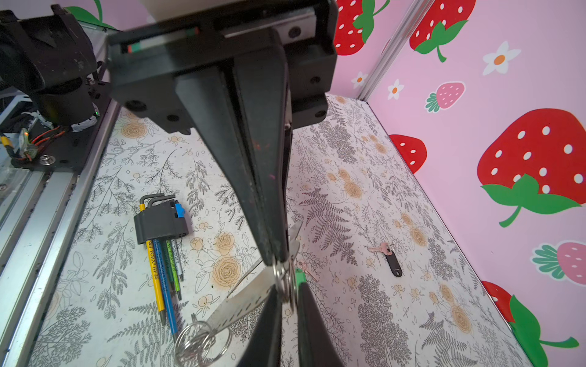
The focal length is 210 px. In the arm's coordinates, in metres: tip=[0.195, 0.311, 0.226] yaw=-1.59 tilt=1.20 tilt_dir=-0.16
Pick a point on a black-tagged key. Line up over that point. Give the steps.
Black-tagged key: pixel (389, 258)
Spot straight below the gripper: (287, 295)
Gap right in the image ~ 0.288 m
Gap up in the image ~ 0.124 m
Image right, in the arm's axes = (cos(yaw), sin(yaw)) = (cos(-1.59), sin(-1.59)) = (-0.019, -1.000)
Image up, in the arm's axes = (-sin(yaw), cos(yaw)) = (1.000, -0.019)
Move = gap right * image right + gap up * image up = 0.288 * (-0.019, -1.000) + 0.124 * (1.000, -0.019) = (0.119, -0.290) m
Goal = tip + move = (0.195, 0.311) + (0.119, -0.290) = (0.314, 0.021) m
Length of the move = sqrt(0.119**2 + (-0.290)**2) = 0.313 m
Lined up before moving (within 0.02 m)? 0.313 >= 0.02, so no
